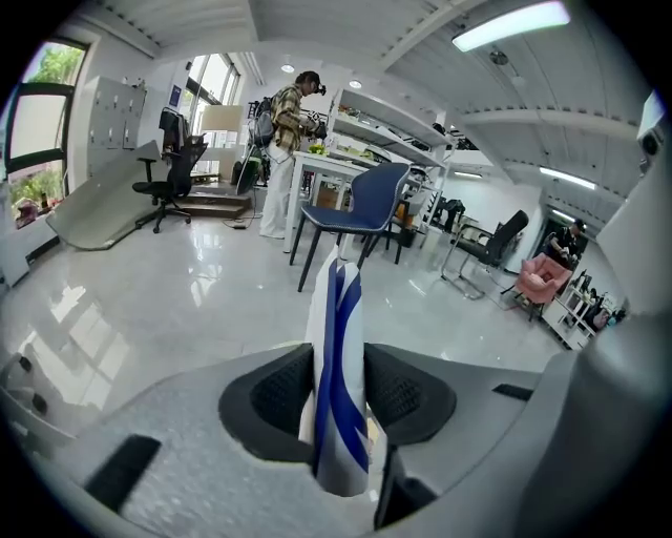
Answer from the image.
Input: Which one is deeper in the image, the surface at column 272, row 265 or the surface at column 335, row 122?
Output: surface at column 335, row 122
Input: Which one is deeper in the image, the surface at column 405, row 308 or the surface at column 425, row 161?
Output: surface at column 425, row 161
Input: Which one is deeper in the image, the surface at column 288, row 126 or the surface at column 206, row 147?
Output: surface at column 206, row 147
Input: Less than 75 centimeters from the camera: is that where the surface at column 419, row 310 is?
Output: No.
Input: how far is the surface at column 288, row 126 from the surface at column 405, row 308 in real life
I need it in centimeters.
Output: 162.1
